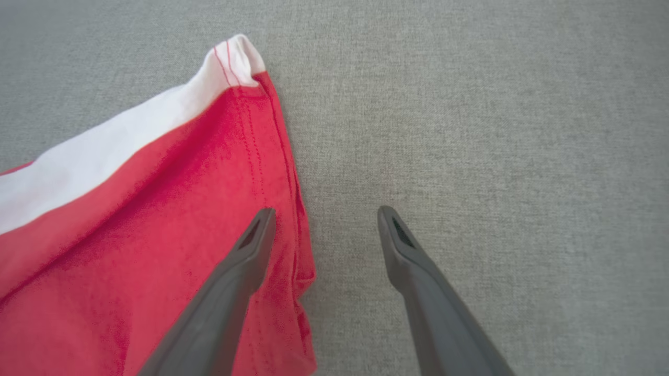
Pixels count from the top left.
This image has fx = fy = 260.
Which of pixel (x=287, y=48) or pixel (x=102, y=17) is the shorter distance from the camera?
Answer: Pixel (x=287, y=48)
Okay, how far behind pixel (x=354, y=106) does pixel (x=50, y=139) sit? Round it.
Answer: ~2 cm
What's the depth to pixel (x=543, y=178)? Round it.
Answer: ~11 cm
